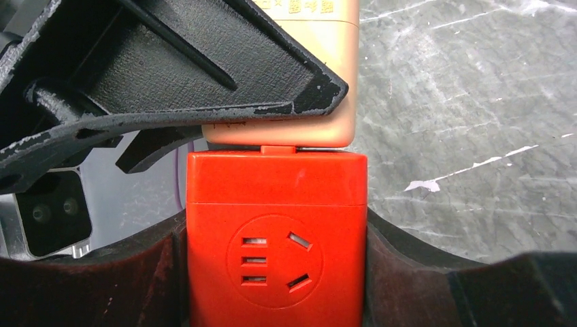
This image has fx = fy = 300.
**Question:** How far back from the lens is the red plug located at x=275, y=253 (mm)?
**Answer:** That's 91 mm.

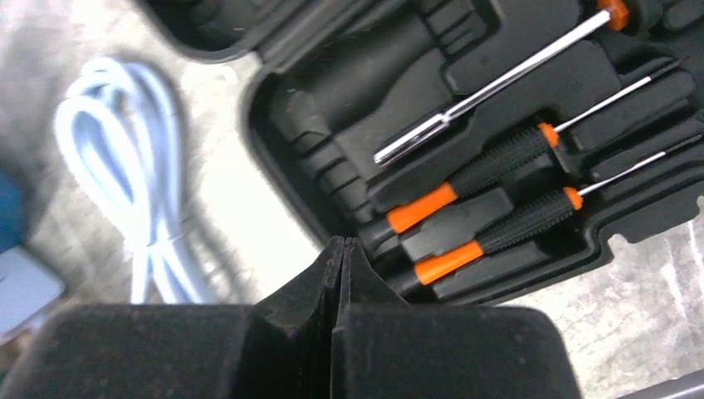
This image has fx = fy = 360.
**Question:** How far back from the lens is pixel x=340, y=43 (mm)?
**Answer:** That's 150 mm.

